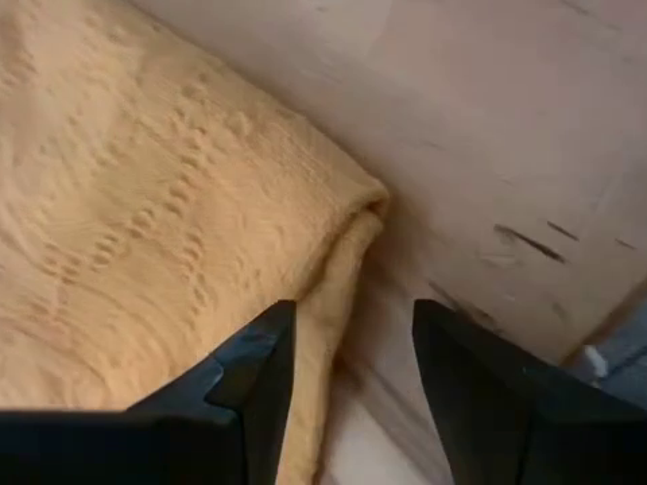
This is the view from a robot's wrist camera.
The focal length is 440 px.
lateral/vertical alignment correction for the cloth at x=161, y=208
Give it in m.
Answer: left 0.066 m, then up 0.013 m
Approach-axis distance from fingertips to the cloth at x=161, y=208, please. Give it in m.
Answer: 0.050 m
